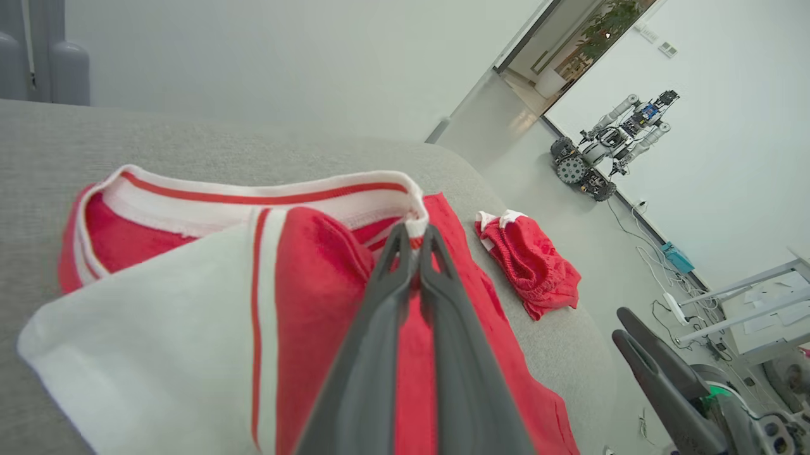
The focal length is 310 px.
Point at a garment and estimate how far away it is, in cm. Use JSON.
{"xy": [544, 277], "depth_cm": 36.3}
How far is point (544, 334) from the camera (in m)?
0.38
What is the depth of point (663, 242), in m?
3.25
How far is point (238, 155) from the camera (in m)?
0.28
